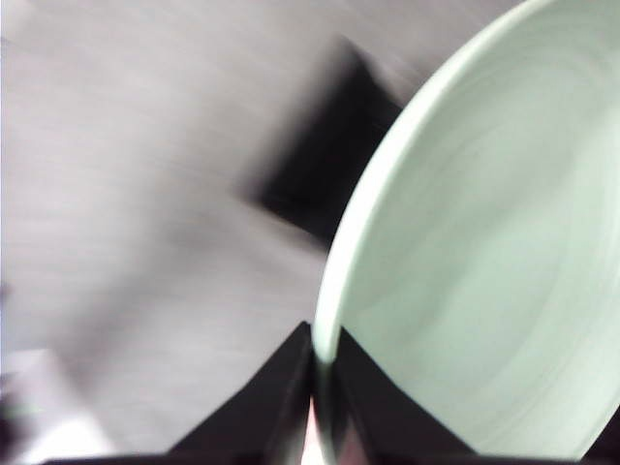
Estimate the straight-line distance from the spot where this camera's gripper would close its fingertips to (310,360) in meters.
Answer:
0.02

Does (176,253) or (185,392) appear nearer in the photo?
(185,392)

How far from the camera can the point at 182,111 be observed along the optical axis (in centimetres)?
40.0

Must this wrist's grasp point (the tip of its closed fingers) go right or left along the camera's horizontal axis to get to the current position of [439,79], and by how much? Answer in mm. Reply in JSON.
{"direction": "right", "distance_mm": 26}

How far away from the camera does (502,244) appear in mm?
171

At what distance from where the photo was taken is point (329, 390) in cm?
9.7

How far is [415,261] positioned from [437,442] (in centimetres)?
8.3

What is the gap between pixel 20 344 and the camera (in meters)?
0.43

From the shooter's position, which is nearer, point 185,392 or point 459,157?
point 459,157

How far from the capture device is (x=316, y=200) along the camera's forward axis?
0.29 meters

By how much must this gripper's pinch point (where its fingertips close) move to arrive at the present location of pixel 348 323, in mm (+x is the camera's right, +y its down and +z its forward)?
(8, -3, 3)

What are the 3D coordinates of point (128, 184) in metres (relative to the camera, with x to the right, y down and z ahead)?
(-0.177, -0.044, 0.411)

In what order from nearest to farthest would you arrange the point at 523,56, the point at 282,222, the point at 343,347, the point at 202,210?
the point at 343,347 → the point at 523,56 → the point at 282,222 → the point at 202,210

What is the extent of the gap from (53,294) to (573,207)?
43.9cm

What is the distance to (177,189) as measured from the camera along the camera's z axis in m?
0.39

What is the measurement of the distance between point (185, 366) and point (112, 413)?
84 mm

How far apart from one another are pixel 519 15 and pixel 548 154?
0.07 meters

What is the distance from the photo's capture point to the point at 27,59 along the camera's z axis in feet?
1.61

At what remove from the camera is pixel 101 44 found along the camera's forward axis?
0.45 meters

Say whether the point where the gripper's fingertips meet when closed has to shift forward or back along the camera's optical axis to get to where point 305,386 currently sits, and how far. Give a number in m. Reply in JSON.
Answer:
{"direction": "back", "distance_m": 0.025}

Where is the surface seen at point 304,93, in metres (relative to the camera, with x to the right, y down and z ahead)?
(-0.011, -0.112, 0.355)

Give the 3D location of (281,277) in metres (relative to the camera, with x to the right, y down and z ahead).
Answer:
(-0.028, 0.036, 0.341)

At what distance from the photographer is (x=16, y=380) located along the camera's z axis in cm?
42.2

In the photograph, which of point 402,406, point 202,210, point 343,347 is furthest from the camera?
point 202,210

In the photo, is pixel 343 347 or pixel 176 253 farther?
pixel 176 253

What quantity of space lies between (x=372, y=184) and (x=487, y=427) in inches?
5.52
